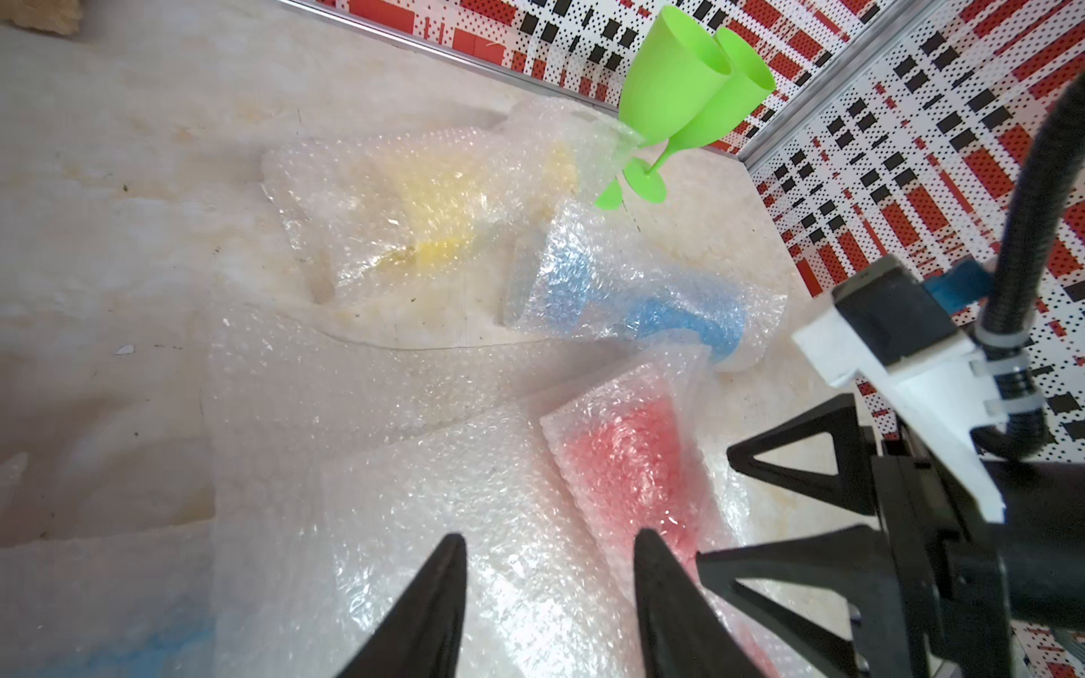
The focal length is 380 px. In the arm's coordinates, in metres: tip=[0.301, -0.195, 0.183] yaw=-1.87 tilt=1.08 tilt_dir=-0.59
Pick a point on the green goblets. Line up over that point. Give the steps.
Green goblets: pixel (676, 88)
Going straight down, the gripper lands at: (416, 567)
Error right in the picture ≈ 0.140 m
Error up in the picture ≈ 0.346 m
Picture right, in the arm's axes = (cos(yaw), sin(yaw)) = (cos(-1.87), sin(-1.87)) = (-0.295, -0.956)
Picture up, in the arm's axes = (-sin(yaw), cos(yaw)) = (0.956, -0.295)
Move = error right * picture right + error up * picture up = 0.140 * (-0.295, -0.956) + 0.346 * (0.956, -0.295) = (0.289, -0.236) m
Target = tip + move = (0.301, -0.195) + (0.289, -0.236) = (0.590, -0.431) m
Length of the move = sqrt(0.289^2 + (-0.236)^2) = 0.373 m
Lined up before the move (within 0.02 m)? 0.373 >= 0.02, so no
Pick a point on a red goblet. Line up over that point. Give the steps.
Red goblet: pixel (628, 452)
Going straight down, the gripper lands at: (416, 567)
Error right in the picture ≈ 0.123 m
Error up in the picture ≈ 0.064 m
Picture right, in the arm's axes = (cos(yaw), sin(yaw)) = (cos(-1.87), sin(-1.87)) = (-0.295, -0.956)
Picture up, in the arm's axes = (-sin(yaw), cos(yaw)) = (0.956, -0.295)
Move = error right * picture right + error up * picture up = 0.123 * (-0.295, -0.956) + 0.064 * (0.956, -0.295) = (0.025, -0.136) m
Target = tip + move = (0.301, -0.195) + (0.025, -0.136) = (0.326, -0.331) m
Length of the move = sqrt(0.025^2 + (-0.136)^2) = 0.138 m
Lined up before the move (within 0.02 m)? 0.138 >= 0.02, so no
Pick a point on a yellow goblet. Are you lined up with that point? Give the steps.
Yellow goblet: pixel (434, 224)
Going straight down, the gripper lands at: (416, 567)
Error right in the picture ≈ -0.033 m, ignoring height (the point only appears right of the landing spot because of the viewpoint)
Error up in the picture ≈ 0.171 m
Picture right, in the arm's axes = (cos(yaw), sin(yaw)) = (cos(-1.87), sin(-1.87)) = (-0.295, -0.956)
Picture up, in the arm's axes = (-sin(yaw), cos(yaw)) = (0.956, -0.295)
Move = error right * picture right + error up * picture up = -0.033 * (-0.295, -0.956) + 0.171 * (0.956, -0.295) = (0.173, -0.019) m
Target = tip + move = (0.301, -0.195) + (0.173, -0.019) = (0.474, -0.214) m
Length of the move = sqrt(0.173^2 + (-0.019)^2) = 0.174 m
Lined up (within 0.02 m)? 0.174 >= 0.02, so no
